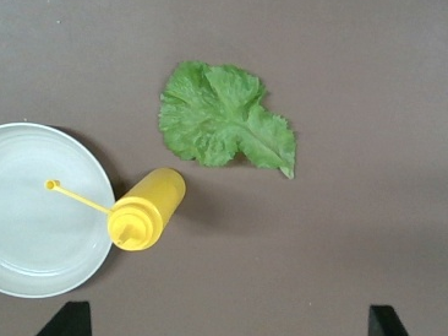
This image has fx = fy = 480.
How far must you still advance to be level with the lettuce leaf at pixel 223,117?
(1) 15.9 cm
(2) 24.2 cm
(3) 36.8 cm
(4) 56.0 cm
(3)
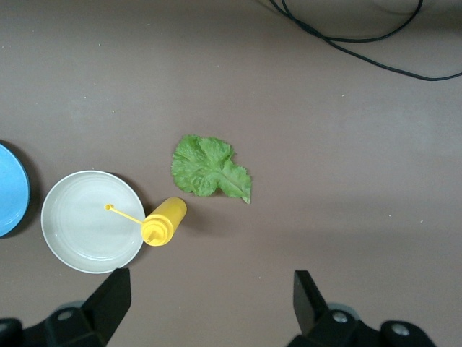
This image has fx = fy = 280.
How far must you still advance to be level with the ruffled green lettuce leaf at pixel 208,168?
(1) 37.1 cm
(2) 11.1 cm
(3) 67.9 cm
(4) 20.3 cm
(1)
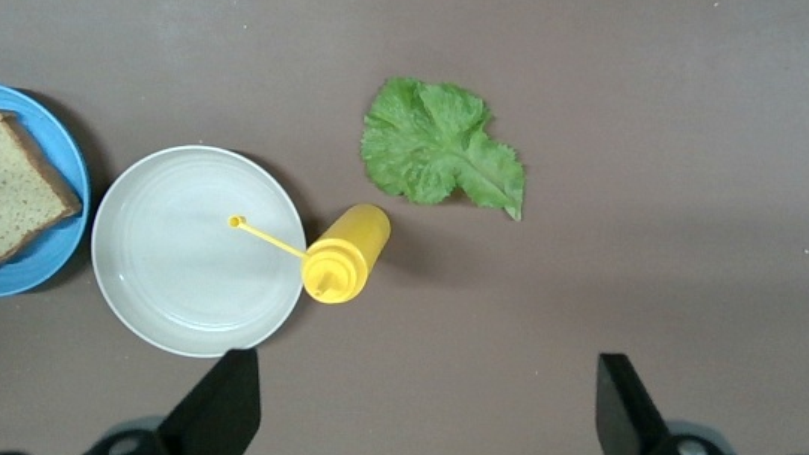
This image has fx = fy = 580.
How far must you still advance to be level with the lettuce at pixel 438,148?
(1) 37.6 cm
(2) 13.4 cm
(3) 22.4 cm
(1)
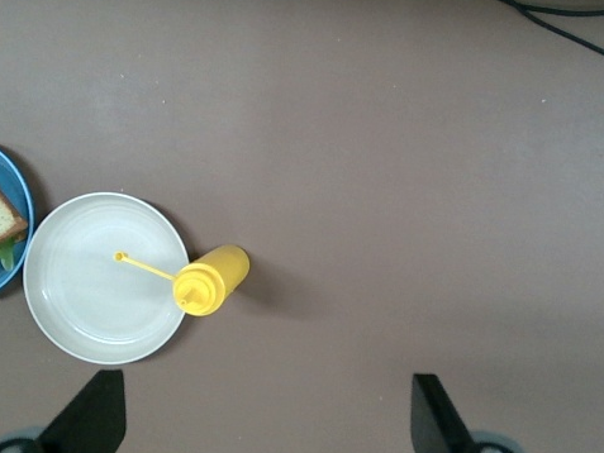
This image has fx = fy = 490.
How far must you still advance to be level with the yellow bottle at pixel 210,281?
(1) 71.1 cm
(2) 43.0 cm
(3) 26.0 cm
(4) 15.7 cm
(3)
